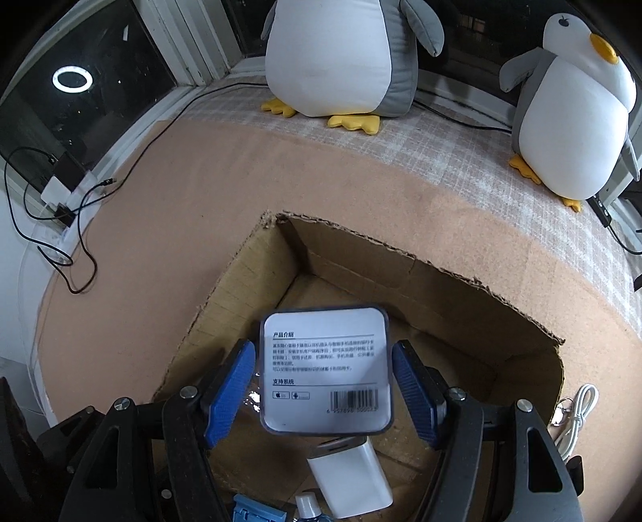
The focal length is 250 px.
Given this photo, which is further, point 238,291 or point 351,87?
point 351,87

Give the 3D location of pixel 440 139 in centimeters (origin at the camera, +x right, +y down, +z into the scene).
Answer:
(12.3, -14.5, 20.7)

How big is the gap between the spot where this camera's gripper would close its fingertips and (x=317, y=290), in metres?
0.043

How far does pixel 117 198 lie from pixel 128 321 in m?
0.216

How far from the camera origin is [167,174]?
25.0 cm

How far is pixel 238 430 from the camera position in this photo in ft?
0.451

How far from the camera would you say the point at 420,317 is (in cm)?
13.2

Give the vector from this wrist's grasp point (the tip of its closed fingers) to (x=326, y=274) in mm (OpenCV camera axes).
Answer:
(1, -39, 27)

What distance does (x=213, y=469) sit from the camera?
0.127 metres

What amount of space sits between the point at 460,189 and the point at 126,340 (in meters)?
0.338

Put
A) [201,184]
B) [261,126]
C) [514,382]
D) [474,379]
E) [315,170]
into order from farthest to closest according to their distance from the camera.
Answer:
[261,126] > [201,184] > [315,170] > [474,379] > [514,382]

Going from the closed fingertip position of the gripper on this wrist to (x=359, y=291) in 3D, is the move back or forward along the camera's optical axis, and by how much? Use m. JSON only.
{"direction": "forward", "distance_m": 0.020}

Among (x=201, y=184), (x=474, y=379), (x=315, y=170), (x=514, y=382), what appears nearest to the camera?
(x=514, y=382)

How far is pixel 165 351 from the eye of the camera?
16.8cm

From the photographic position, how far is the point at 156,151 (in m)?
0.284

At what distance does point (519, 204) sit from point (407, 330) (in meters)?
0.168

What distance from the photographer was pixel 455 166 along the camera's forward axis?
19.2 centimetres

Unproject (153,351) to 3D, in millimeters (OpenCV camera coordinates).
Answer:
(-144, 63, 170)

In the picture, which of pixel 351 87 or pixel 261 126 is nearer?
pixel 351 87

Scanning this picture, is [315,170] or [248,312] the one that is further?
[315,170]

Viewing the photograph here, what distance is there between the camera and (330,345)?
0.122 metres

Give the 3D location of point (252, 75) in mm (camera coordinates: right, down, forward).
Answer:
(-127, -370, 326)

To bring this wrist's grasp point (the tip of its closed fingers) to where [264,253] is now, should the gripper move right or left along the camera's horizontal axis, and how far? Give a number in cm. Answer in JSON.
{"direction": "left", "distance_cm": 3.1}

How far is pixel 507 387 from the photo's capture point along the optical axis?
0.338ft

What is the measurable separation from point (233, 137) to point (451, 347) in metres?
0.304

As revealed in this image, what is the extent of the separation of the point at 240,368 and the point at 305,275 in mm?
85

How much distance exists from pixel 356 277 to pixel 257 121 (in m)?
0.249
